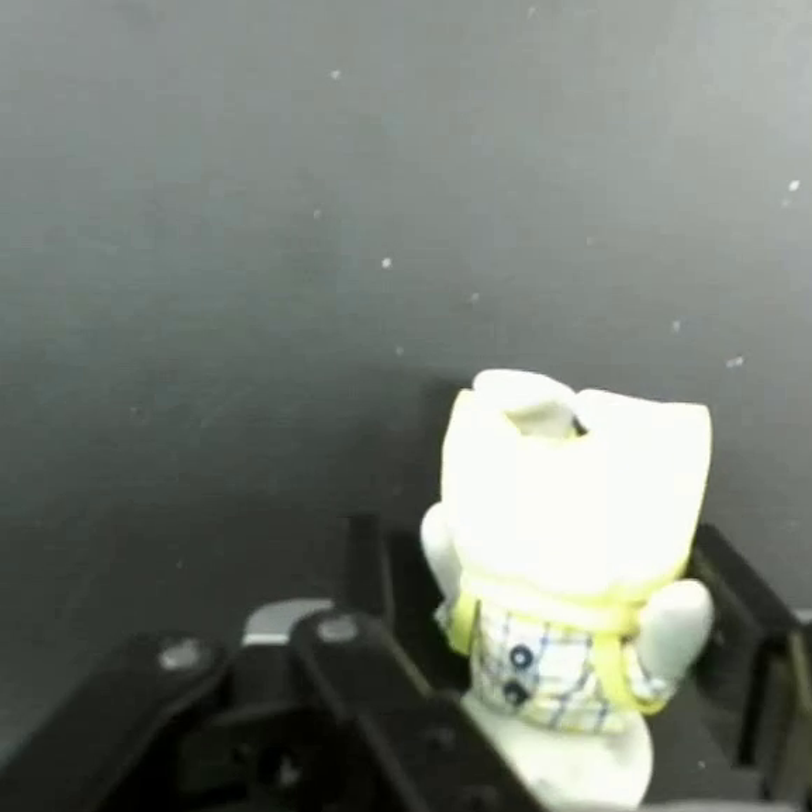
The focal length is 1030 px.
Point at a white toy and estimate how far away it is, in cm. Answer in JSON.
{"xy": [565, 519], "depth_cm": 15.7}
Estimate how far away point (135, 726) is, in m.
0.10
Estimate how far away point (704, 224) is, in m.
0.17
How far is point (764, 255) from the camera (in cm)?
17.0
